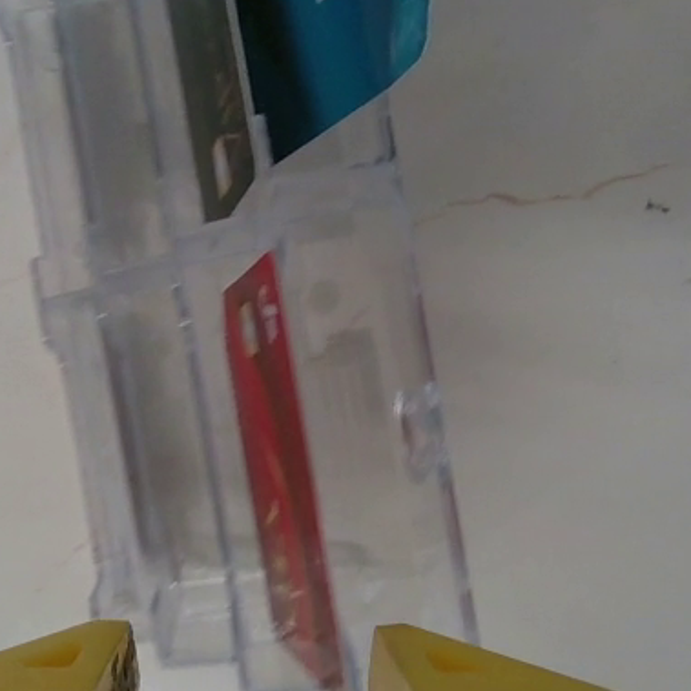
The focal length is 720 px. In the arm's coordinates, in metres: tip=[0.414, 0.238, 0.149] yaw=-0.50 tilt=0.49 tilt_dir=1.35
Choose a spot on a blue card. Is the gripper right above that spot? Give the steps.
Blue card: pixel (329, 35)
Where the gripper would land: (310, 508)
Gap right in the picture: about 0.008 m
Gap up in the picture: about 0.098 m
Picture right, in the arm's axes = (cos(yaw), sin(yaw)) = (cos(-0.50), sin(-0.50)) = (0.878, -0.479)
Picture up, in the arm's axes = (-sin(yaw), cos(yaw)) = (0.479, 0.878)
Move = gap right * picture right + gap up * picture up = 0.008 * (0.878, -0.479) + 0.098 * (0.479, 0.878) = (0.054, 0.082) m
Goal = tip + move = (0.414, 0.238) + (0.054, 0.082) = (0.468, 0.320) m
Distance to move = sqrt(0.054^2 + 0.082^2) = 0.098 m
Lined up (within 0.02 m)? 0.098 >= 0.02, so no
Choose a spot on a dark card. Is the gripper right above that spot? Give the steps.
Dark card: pixel (205, 90)
Where the gripper would land: (310, 508)
Gap right in the picture: about -0.020 m
Gap up in the picture: about 0.102 m
Picture right, in the arm's axes = (cos(yaw), sin(yaw)) = (cos(-0.50), sin(-0.50)) = (0.878, -0.479)
Picture up, in the arm's axes = (-sin(yaw), cos(yaw)) = (0.479, 0.878)
Move = gap right * picture right + gap up * picture up = -0.020 * (0.878, -0.479) + 0.102 * (0.479, 0.878) = (0.031, 0.099) m
Goal = tip + move = (0.414, 0.238) + (0.031, 0.099) = (0.445, 0.337) m
Distance to move = sqrt(0.031^2 + 0.099^2) = 0.104 m
Lined up (within 0.02 m)? 0.104 >= 0.02, so no
